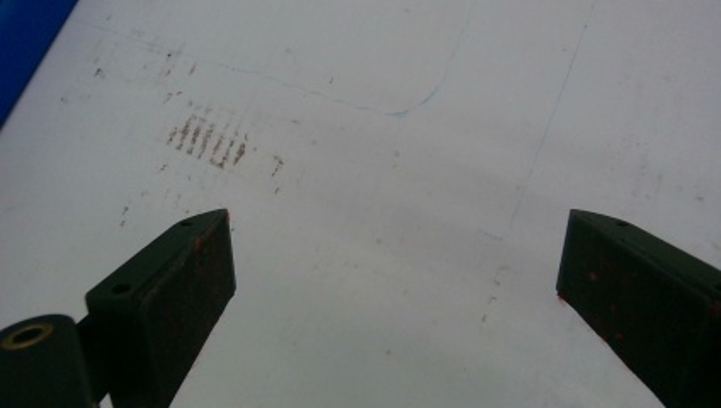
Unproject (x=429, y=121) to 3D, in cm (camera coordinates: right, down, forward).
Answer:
(4.3, -5.1, 23.1)

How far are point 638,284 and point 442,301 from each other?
0.136 meters

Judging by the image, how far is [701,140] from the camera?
0.192m

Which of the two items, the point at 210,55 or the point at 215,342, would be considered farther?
the point at 210,55

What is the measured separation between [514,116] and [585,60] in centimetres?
5.4

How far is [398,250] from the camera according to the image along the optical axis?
0.214 meters

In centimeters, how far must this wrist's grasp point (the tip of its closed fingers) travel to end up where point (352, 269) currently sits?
11.1

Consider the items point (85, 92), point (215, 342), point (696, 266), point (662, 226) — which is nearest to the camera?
point (696, 266)

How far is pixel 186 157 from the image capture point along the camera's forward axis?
268mm

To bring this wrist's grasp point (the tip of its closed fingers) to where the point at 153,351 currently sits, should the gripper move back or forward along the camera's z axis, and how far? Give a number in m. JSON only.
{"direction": "back", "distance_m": 0.051}

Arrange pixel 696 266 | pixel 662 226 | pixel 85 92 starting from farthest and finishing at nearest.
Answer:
pixel 85 92 > pixel 662 226 > pixel 696 266

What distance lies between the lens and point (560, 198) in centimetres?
20.1

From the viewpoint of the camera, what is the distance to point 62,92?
31.5 cm

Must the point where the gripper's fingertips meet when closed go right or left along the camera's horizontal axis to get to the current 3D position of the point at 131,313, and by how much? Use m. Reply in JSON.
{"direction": "left", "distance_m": 0.045}

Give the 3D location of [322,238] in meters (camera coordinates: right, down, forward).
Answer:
(-0.023, 0.022, 0.227)

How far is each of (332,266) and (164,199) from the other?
0.446 feet

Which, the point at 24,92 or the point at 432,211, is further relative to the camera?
the point at 24,92

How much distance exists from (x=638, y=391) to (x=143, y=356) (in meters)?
0.209

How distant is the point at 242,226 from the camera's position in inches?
9.55

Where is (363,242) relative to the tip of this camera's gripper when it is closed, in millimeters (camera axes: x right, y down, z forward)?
(-7, 16, 108)

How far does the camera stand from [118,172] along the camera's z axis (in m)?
0.279

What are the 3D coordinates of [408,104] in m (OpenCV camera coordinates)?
(0.032, -0.064, 0.237)

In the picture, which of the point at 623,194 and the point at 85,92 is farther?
the point at 85,92

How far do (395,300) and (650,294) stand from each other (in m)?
0.147

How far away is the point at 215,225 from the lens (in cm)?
8.3

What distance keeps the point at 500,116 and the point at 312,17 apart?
0.515 feet

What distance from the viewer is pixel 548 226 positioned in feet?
0.652
